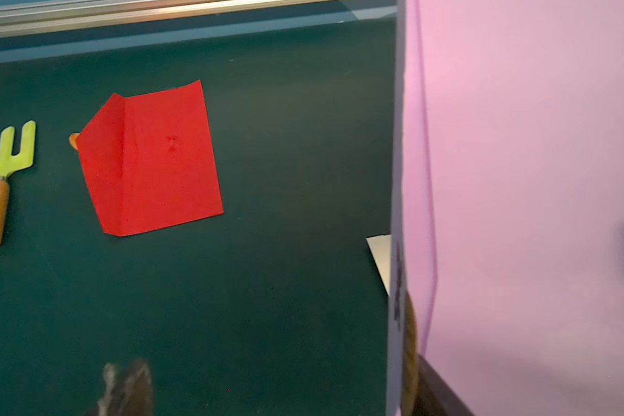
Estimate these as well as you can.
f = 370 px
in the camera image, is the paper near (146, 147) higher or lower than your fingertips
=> higher
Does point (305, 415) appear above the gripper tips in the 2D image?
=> no
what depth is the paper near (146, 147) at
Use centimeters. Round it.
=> 45
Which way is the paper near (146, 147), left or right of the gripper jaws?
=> left
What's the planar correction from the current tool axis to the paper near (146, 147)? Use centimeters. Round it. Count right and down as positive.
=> -16, 11
